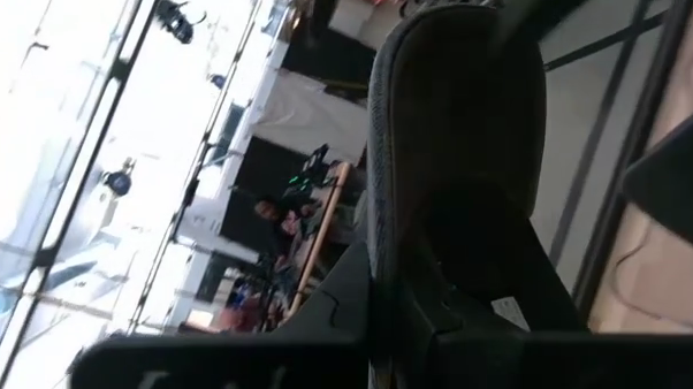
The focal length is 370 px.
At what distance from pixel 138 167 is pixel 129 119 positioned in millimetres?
482

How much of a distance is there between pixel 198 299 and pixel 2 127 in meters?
2.23

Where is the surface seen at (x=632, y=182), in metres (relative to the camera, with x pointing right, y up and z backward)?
(0.218, 0.009, -0.284)

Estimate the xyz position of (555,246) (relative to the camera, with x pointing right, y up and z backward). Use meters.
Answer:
(0.974, -0.244, -1.734)

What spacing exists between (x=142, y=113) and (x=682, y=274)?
417.3 centimetres

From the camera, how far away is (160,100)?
3.76 m

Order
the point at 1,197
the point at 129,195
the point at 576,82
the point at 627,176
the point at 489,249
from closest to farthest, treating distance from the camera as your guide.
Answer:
1. the point at 489,249
2. the point at 627,176
3. the point at 576,82
4. the point at 1,197
5. the point at 129,195

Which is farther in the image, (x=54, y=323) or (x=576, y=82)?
(x=54, y=323)

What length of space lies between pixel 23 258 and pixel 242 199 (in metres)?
1.96

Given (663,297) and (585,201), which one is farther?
(585,201)

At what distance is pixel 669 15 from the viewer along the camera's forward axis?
516 mm

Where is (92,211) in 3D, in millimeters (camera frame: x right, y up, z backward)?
(-2428, -159, -3503)

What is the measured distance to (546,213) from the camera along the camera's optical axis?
188.2 cm

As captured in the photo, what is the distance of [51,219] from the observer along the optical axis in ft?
10.61

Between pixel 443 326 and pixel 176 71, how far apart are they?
4367 mm

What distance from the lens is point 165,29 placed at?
3.81m

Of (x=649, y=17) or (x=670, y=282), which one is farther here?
(x=649, y=17)

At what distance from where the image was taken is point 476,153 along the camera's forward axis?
0.15 meters

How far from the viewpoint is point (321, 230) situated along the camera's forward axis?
2624 millimetres

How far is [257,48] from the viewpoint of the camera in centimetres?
417.4

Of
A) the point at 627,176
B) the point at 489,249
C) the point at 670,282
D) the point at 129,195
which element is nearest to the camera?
the point at 489,249

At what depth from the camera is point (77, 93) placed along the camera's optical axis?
129.31 inches

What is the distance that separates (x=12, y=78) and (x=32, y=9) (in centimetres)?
59.8
